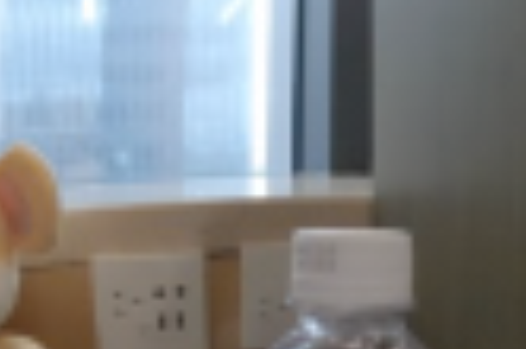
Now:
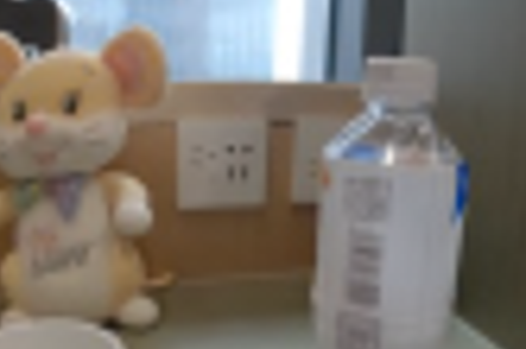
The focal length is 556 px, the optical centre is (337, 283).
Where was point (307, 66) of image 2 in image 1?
[273, 150]
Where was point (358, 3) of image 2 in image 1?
[323, 79]
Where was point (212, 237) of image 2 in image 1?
out of view
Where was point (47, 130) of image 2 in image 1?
out of view
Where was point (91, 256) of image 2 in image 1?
out of view
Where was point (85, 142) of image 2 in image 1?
out of view
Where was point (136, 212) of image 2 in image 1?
out of view
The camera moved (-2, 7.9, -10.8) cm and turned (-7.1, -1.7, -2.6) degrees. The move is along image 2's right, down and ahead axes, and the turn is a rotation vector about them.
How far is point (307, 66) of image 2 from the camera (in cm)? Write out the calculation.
Match in image 1: (273, 150)
Lens distortion: too large to triangulate
Depth ≈ 118.6 cm
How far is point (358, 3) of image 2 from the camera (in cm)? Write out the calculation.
Match in image 1: (323, 79)
Lens distortion: too large to triangulate
Depth ≈ 104.3 cm
